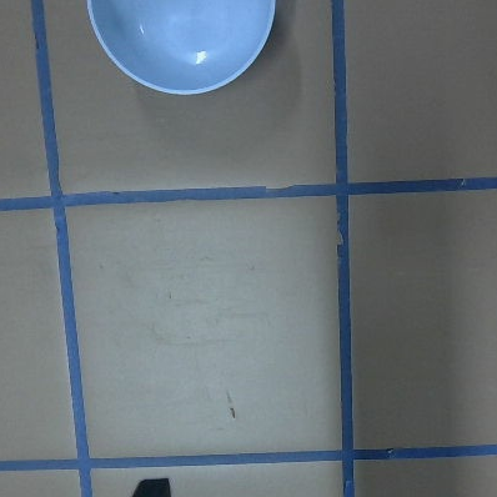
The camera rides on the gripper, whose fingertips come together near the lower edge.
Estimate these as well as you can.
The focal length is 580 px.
Question: Left or right of the gripper: the blue bowl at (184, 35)? Reply in plain English.
Answer: I'm going with left.

Question: How deep is the blue bowl relative to the fingertips, in the gripper's pointing direction? Reply in plain English.
Answer: The blue bowl is 0.327 m ahead.

Question: Would you say the end effector should go up or down, in its camera view, to point directly at the blue bowl? Reply in plain English.
Answer: Up.

